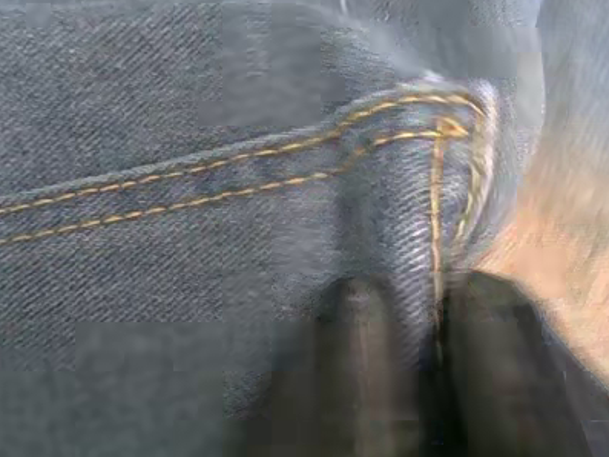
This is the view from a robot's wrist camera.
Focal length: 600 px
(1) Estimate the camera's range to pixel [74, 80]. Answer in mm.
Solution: 107 mm.
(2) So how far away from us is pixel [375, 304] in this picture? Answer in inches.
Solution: 3.2 in.
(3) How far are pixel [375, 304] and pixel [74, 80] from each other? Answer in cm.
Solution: 6.5 cm.
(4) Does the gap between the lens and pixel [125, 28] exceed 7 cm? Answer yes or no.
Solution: Yes.
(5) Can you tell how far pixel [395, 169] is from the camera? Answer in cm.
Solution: 9.3 cm.
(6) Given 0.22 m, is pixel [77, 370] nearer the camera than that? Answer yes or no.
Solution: Yes.
